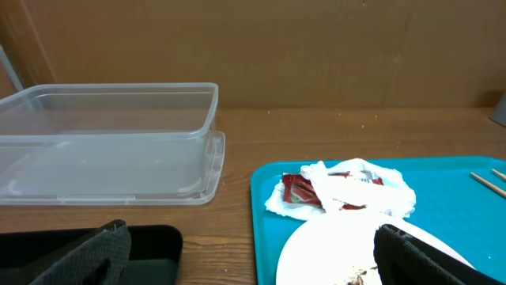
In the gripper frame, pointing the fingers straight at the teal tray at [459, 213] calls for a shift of 0.261 m to the right and 0.149 m down.
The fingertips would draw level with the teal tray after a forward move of 0.180 m.
